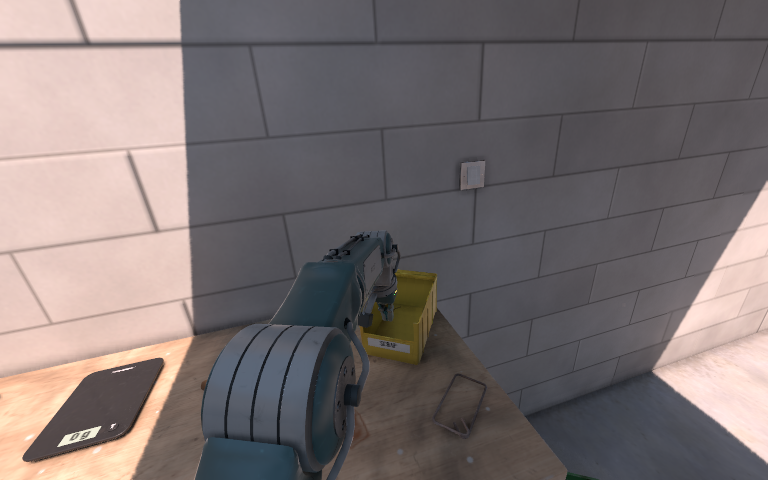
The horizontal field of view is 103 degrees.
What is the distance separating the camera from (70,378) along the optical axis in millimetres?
755

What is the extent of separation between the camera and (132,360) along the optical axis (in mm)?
800

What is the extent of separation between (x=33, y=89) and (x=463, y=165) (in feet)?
3.278

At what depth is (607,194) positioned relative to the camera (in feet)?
3.784

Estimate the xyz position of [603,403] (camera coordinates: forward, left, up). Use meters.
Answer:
(1.556, -1.123, -0.837)

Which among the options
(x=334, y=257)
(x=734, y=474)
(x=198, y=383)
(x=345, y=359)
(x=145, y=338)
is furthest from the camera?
(x=734, y=474)

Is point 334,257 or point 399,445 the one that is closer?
point 334,257

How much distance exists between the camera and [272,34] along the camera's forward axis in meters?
0.688

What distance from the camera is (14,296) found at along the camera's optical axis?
2.370 ft

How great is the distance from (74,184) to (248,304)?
481 millimetres

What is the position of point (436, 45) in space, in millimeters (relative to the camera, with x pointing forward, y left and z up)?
(796, -137, 509)

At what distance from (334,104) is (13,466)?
38.13 inches

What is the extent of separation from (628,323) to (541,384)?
528 millimetres

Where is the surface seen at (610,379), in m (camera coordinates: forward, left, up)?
(1.628, -1.213, -0.747)

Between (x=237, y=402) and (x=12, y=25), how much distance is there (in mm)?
872

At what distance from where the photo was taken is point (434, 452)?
1.757 ft

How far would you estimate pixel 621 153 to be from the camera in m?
1.103

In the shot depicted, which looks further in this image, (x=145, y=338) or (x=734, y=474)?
(x=734, y=474)

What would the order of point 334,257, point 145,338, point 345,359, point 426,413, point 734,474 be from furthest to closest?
point 734,474, point 145,338, point 426,413, point 334,257, point 345,359

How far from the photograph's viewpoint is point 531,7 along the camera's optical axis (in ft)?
2.727

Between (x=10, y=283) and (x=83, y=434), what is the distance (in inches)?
16.46

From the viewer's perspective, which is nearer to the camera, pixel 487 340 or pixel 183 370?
pixel 183 370

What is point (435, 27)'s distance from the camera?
780 mm
